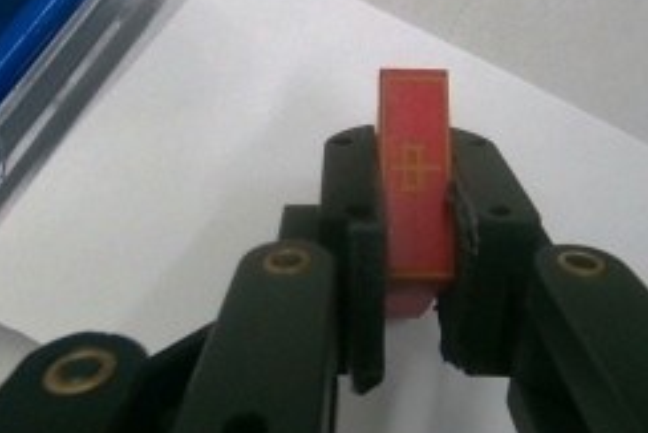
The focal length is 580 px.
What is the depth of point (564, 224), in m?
0.131
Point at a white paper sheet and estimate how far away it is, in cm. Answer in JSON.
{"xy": [165, 184], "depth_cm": 12.3}
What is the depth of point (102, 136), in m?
0.124
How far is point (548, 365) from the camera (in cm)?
7.9
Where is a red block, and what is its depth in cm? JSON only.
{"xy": [412, 88], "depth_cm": 10.6}
